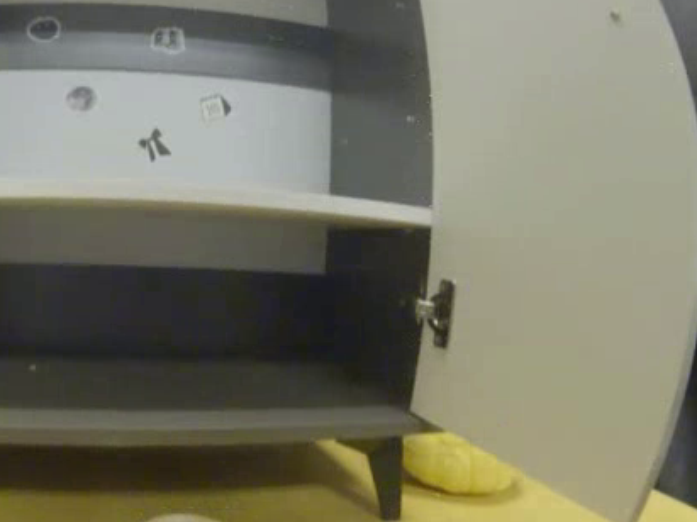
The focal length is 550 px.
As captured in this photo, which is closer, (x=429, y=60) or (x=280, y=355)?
(x=429, y=60)

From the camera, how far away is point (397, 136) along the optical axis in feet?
1.903

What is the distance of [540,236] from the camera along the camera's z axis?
0.383 meters

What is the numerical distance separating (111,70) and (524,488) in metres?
0.790

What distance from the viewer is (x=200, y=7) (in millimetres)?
668

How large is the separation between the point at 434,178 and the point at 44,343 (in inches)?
19.02

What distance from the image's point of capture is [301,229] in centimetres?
69.1

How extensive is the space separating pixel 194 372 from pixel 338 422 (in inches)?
7.62

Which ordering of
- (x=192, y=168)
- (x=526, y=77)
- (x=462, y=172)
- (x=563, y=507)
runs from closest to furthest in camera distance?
(x=526, y=77), (x=462, y=172), (x=563, y=507), (x=192, y=168)

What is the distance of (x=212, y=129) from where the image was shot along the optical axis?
684mm

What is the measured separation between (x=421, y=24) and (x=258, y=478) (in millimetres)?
578

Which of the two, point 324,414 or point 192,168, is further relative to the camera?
point 192,168

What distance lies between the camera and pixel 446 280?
461 mm

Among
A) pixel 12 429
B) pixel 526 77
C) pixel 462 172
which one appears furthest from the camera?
pixel 462 172

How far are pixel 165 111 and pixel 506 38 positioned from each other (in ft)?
1.464

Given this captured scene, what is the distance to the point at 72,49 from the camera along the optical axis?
59.5 centimetres

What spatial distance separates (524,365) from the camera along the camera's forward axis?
15.01 inches

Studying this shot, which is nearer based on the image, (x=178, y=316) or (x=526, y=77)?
(x=526, y=77)

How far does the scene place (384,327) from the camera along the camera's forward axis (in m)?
0.556

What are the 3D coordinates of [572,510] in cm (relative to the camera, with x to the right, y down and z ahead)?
(29.9, 30.7, 55.5)

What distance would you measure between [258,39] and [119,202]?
1.433ft

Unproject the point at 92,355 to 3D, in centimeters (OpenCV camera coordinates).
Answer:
(-29.1, 12.1, 56.1)

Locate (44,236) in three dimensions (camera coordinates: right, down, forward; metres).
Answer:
(-0.342, -0.041, 0.552)
